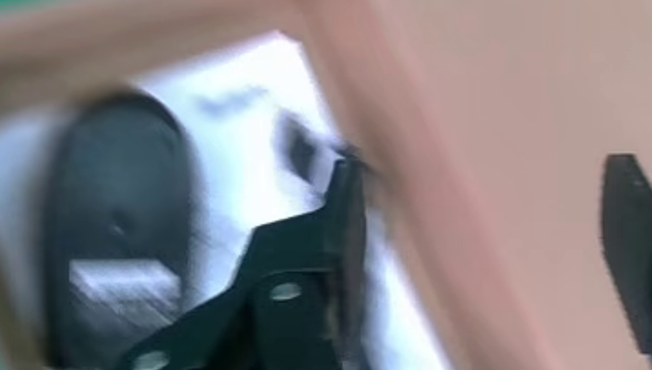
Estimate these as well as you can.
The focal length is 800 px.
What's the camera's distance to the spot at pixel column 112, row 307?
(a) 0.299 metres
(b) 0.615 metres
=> (a)
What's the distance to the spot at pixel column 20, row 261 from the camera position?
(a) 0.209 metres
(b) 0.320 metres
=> (b)
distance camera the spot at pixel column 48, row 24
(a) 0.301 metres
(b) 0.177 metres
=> (a)
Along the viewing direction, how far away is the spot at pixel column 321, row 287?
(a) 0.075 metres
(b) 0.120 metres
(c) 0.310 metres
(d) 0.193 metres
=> (b)
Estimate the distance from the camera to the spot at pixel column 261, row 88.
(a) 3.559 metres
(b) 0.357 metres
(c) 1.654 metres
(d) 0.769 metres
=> (b)
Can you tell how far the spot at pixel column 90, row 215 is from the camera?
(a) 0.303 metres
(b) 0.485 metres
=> (a)
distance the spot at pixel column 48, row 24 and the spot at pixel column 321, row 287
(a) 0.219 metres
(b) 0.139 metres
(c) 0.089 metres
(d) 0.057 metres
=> (a)
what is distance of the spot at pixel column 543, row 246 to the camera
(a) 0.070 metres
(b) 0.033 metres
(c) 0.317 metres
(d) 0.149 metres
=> (c)
